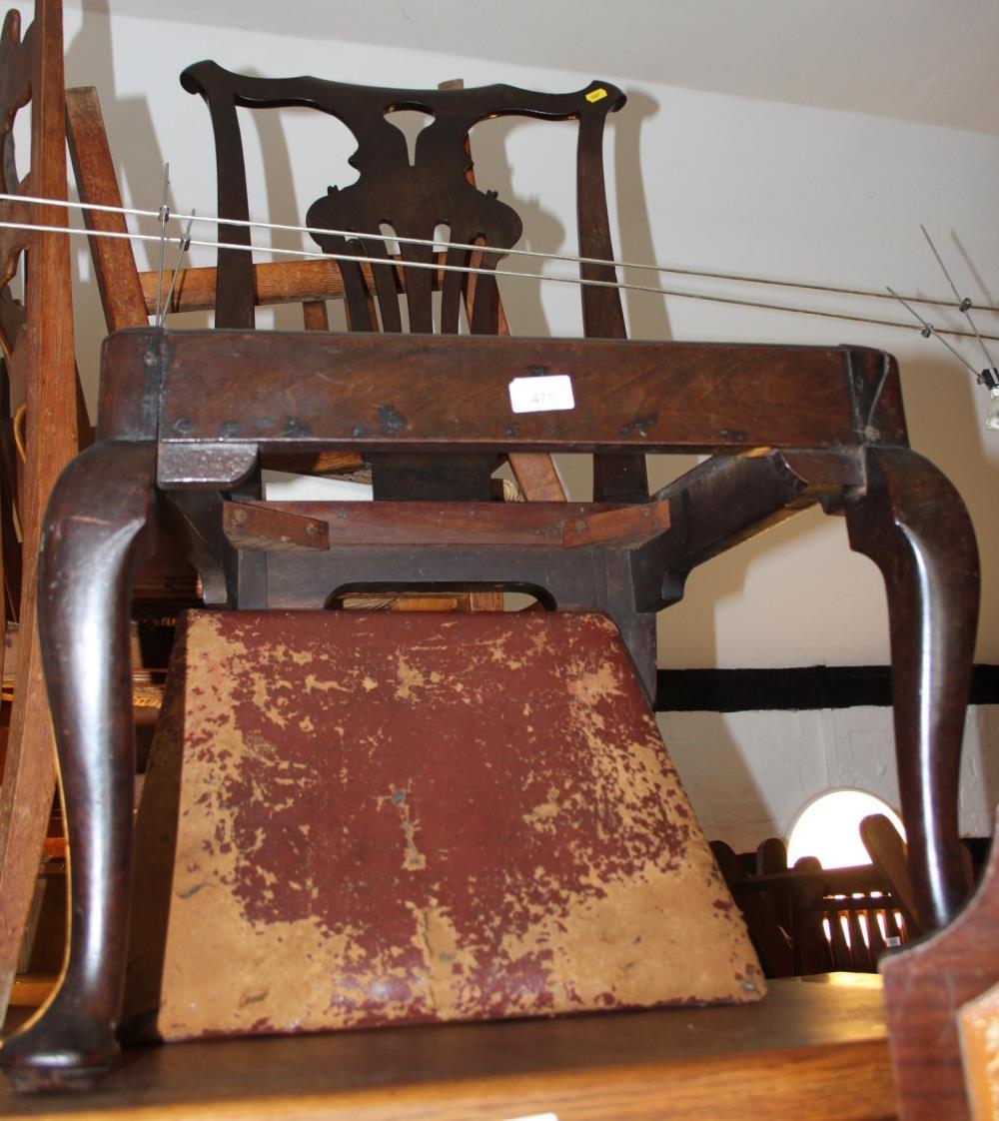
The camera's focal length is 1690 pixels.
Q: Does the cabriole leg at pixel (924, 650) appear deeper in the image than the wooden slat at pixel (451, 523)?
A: no
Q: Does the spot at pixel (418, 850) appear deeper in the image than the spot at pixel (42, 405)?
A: no
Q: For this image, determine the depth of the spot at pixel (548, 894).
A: 1.22 m
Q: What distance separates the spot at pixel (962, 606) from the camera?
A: 1.14 m
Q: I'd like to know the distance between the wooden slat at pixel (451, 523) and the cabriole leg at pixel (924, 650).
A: 0.47 m
